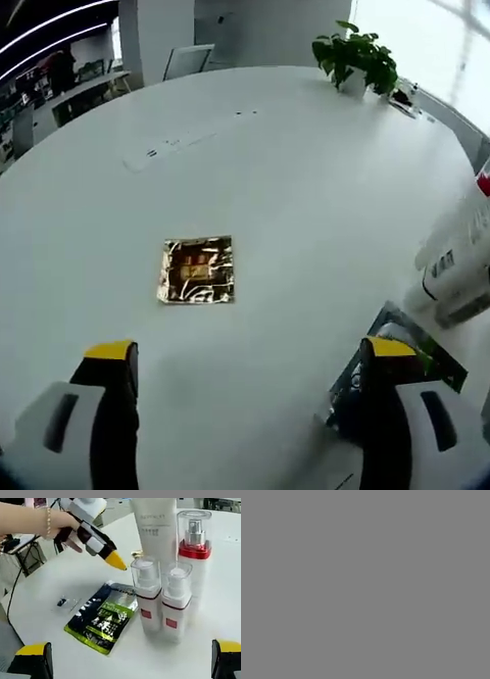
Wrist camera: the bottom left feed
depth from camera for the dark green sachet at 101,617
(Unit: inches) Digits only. 10.6
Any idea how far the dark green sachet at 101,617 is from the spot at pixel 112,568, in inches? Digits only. 7.1
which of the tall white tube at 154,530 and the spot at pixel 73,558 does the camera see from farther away spot at pixel 73,558
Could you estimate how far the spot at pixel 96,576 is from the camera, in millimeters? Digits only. 396
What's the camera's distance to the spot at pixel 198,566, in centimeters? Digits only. 14.8
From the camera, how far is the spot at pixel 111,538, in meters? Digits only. 0.626
